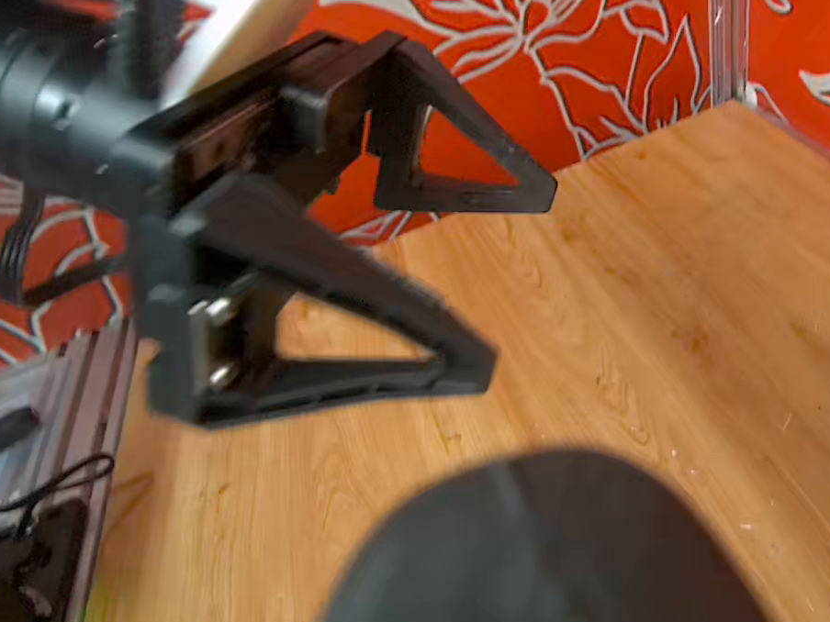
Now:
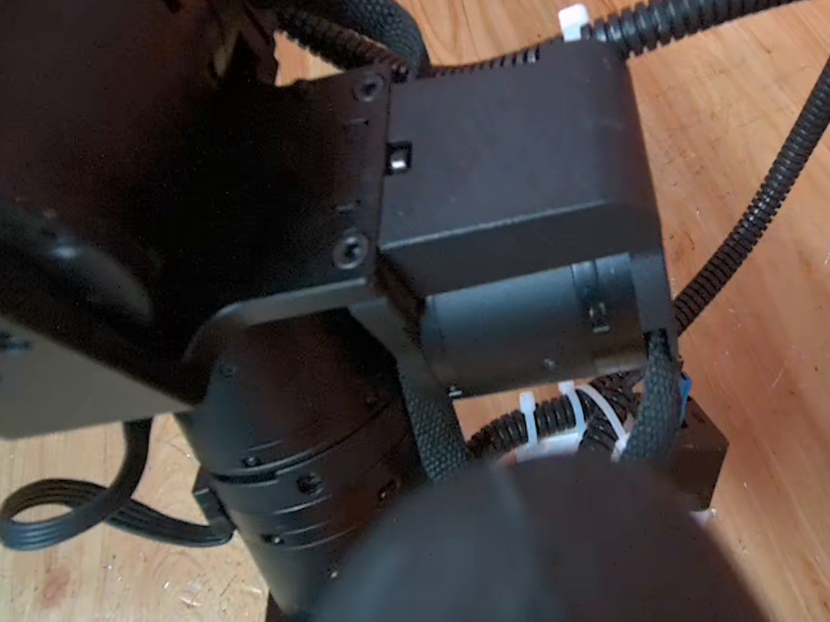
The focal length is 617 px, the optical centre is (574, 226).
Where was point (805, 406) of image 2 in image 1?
[813, 436]
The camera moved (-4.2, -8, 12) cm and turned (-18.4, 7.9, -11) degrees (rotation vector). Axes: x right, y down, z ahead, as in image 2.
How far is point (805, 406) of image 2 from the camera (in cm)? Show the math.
Same point in image 1: (813, 436)
Lens distortion: small, but non-square pixels can throw off triangulation
Depth: about 34.5 cm
